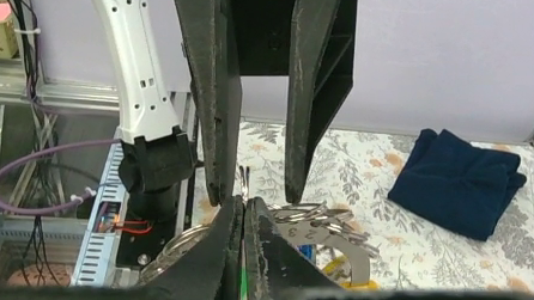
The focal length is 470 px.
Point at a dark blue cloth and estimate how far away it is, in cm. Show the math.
Location: (457, 184)
Endpoints: (410, 156), (508, 205)
Apparent size = √((508 − 410)² + (205 − 156)²) = 110 px
Actual size ≈ 17.2 cm
Distance = focal length × actual size / apparent size = 470 × 17.2 / 110 = 73.5 cm
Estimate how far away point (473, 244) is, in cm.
70.0
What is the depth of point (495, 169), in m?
0.763
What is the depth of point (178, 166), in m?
0.579
